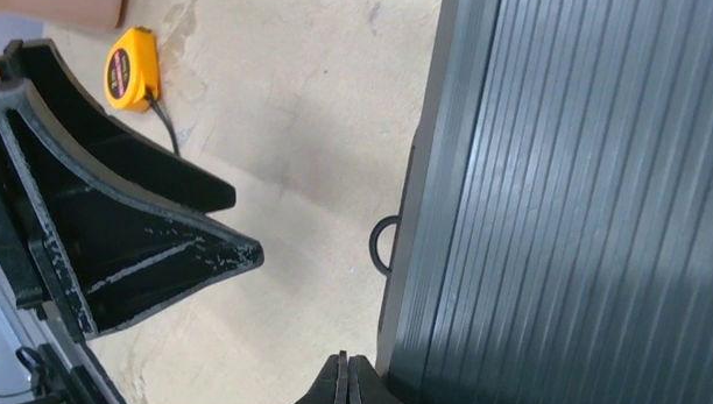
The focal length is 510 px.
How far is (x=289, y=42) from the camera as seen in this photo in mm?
314

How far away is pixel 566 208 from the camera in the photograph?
109 millimetres

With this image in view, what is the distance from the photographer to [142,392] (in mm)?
429

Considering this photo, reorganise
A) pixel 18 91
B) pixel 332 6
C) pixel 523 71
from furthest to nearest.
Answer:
pixel 332 6 → pixel 18 91 → pixel 523 71

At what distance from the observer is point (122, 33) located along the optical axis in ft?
1.49

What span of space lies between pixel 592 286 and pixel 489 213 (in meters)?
0.03

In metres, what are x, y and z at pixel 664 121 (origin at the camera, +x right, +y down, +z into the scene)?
(0.059, -0.015, 0.098)

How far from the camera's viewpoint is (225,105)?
0.35m

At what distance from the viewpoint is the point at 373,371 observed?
11.4 centimetres

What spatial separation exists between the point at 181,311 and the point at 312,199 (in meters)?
0.17

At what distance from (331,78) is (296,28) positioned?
45 millimetres

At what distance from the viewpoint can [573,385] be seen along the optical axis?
0.10 m

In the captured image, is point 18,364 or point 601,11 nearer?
point 601,11

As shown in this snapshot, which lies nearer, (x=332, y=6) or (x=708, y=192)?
(x=708, y=192)

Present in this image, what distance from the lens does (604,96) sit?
0.344 ft

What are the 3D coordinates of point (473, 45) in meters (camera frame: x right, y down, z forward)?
(0.028, -0.037, 0.123)

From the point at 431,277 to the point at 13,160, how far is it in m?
0.14

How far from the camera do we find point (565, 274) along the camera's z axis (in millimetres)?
108

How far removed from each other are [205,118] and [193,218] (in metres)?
0.17

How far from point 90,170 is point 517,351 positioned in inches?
6.11

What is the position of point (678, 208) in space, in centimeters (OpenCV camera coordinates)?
(6.1, 0.1, 9.5)

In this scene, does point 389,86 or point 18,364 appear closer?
point 389,86

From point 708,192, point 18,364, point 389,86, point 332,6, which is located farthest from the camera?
point 18,364
